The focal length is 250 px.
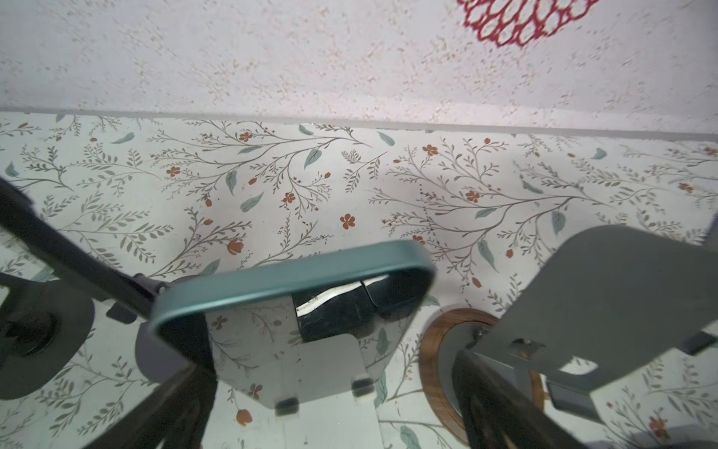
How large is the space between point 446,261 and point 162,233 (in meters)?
0.287

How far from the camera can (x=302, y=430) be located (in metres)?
0.177

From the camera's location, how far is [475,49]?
30.0cm

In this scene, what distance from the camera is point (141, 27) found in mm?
285

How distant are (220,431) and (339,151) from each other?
0.905 ft

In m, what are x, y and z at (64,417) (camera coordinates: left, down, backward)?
(0.200, 0.135, -0.184)

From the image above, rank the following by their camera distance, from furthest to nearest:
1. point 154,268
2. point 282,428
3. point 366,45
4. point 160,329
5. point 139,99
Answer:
point 139,99 > point 366,45 > point 154,268 > point 282,428 > point 160,329

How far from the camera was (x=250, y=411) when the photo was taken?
0.616 feet

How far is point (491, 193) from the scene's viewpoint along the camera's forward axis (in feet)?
0.946

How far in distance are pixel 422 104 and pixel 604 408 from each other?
1.131ft

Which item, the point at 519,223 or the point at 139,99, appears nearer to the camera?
the point at 519,223

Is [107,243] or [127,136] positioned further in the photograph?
[127,136]

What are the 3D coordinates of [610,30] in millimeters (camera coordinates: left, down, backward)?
(-305, -200, -281)

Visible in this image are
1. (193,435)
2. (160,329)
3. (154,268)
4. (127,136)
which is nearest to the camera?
(160,329)

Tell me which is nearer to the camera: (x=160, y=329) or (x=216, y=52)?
(x=160, y=329)

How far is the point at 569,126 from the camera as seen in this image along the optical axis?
1.217 ft

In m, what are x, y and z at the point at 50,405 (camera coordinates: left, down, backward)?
(0.215, 0.129, -0.187)

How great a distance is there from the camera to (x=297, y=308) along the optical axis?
61mm

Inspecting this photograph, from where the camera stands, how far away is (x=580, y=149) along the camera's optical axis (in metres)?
0.325

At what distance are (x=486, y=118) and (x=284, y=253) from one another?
0.339m

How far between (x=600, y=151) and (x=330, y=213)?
14.10 inches

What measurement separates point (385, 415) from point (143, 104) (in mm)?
467

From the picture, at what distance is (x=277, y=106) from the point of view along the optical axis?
0.363 meters
